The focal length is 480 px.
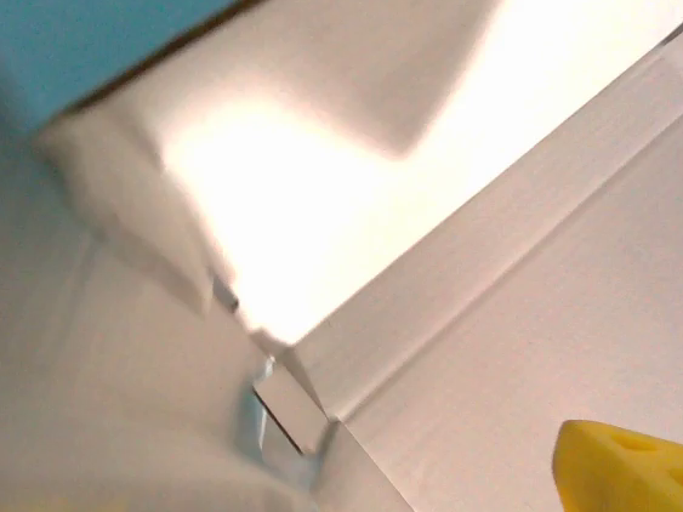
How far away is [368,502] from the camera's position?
14.8cm

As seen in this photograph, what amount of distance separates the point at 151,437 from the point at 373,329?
0.08 meters

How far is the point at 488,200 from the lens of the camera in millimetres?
174

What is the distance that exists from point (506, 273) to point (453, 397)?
47 mm

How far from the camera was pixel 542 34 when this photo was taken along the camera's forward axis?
191mm

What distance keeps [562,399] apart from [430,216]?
78mm

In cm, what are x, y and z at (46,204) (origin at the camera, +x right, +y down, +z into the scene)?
(-9.1, -1.6, 14.6)

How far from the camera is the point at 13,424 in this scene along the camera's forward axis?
136 millimetres

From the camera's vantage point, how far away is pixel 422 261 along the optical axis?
16.6cm

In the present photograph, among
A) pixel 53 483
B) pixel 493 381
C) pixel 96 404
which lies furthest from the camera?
pixel 493 381

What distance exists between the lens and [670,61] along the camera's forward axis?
0.20 meters

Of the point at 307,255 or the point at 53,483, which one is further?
the point at 307,255

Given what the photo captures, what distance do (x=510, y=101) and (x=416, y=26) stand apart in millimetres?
45

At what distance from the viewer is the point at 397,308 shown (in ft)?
0.53

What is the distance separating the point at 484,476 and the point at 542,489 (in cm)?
2.1

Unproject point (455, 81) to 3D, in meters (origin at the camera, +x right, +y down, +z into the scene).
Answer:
(0.042, -0.064, 0.177)

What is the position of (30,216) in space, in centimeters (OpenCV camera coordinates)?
(-9.5, -1.2, 14.5)

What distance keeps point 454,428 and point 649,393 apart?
7.5 centimetres

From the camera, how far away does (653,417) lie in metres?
0.17

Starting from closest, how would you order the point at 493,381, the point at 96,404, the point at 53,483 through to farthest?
1. the point at 53,483
2. the point at 96,404
3. the point at 493,381

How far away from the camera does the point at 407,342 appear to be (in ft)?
0.52

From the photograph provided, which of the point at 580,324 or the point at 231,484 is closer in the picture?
the point at 231,484

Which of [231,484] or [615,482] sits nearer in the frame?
[615,482]
